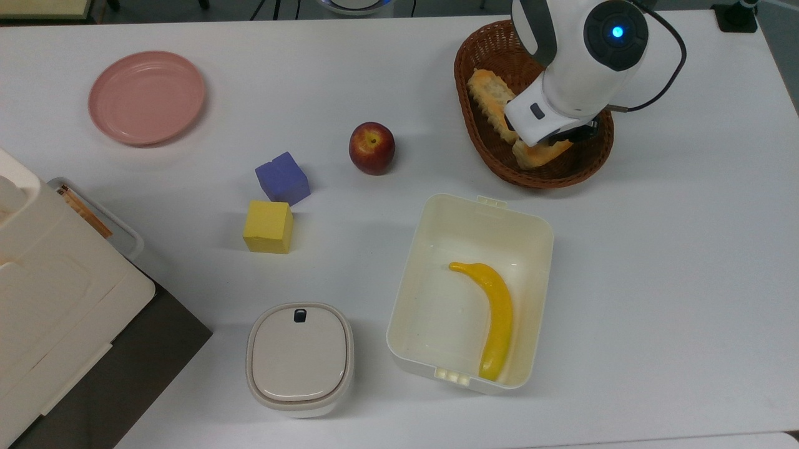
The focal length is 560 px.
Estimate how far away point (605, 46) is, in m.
0.568
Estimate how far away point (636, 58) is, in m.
0.575
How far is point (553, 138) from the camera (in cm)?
89.9
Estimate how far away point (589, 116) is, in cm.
70.2
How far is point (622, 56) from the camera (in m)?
0.570
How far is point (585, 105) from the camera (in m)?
0.665
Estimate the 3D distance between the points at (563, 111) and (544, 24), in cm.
11.7
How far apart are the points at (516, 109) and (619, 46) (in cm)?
16.8
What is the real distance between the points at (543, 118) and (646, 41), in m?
0.160
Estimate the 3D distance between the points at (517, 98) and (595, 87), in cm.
12.7
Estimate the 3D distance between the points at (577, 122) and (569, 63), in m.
0.120
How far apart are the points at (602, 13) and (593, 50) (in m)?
0.038
